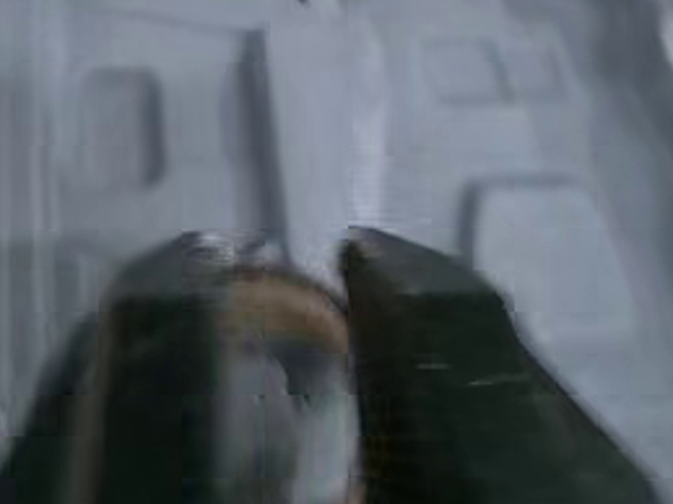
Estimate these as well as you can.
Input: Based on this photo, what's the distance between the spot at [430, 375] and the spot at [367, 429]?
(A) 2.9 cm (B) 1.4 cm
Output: B
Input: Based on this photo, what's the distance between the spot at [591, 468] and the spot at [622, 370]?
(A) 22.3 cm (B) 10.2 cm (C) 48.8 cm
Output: B
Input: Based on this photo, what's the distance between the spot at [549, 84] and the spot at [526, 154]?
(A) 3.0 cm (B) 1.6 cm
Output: B
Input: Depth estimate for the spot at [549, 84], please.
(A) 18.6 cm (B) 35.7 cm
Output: A
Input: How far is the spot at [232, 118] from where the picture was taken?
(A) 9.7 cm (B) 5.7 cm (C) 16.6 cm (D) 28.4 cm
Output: C
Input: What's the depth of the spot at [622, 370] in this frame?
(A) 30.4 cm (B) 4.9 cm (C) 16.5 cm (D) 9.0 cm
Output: C
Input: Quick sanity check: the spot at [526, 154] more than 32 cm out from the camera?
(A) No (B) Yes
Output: A
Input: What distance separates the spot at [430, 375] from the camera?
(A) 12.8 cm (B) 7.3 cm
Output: B
